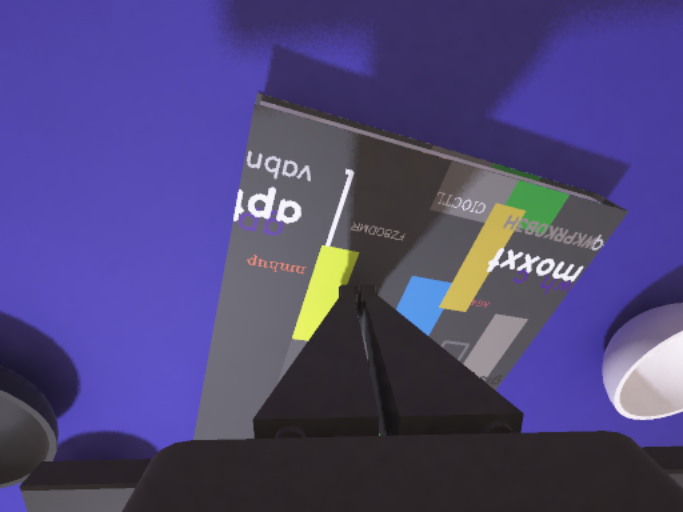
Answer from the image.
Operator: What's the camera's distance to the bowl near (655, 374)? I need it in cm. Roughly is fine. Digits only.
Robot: 24
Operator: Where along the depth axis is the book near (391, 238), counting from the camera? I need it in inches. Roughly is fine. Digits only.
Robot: 6
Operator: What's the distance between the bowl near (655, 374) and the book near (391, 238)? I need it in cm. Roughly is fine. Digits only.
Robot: 22
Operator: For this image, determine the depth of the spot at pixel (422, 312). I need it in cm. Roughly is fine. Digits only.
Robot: 17
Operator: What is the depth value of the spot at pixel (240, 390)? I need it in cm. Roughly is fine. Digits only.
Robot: 18
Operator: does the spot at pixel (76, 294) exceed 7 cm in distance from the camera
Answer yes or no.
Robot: yes
